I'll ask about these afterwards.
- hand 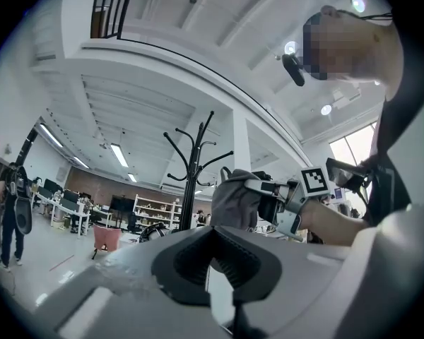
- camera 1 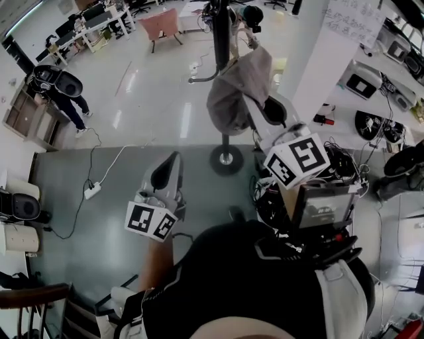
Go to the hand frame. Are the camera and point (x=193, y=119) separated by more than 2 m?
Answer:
No.
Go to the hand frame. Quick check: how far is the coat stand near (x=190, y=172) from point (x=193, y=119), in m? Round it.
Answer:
1.1 m.
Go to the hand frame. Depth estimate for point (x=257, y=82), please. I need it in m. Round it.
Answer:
2.7 m.
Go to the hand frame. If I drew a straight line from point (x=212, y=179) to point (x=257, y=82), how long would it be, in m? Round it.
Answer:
3.5 m.
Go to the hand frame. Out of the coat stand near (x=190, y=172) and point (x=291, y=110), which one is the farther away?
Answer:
Point (x=291, y=110).
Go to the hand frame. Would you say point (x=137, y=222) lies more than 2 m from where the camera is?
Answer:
Yes.
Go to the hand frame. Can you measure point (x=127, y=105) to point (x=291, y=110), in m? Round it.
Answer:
5.3 m.
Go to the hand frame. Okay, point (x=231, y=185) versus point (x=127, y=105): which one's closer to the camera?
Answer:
Point (x=231, y=185).
